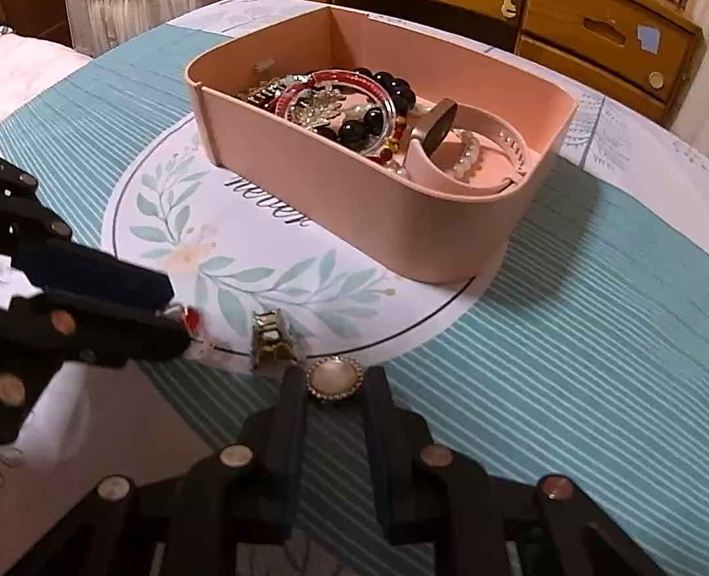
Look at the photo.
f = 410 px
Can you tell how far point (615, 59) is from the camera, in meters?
0.56 meters.

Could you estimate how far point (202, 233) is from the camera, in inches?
7 inches.

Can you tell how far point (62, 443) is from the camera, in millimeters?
113 millimeters.

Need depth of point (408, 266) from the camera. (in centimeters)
15 centimeters.

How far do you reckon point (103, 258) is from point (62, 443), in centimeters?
7 centimeters.

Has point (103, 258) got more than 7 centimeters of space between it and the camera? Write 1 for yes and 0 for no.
1

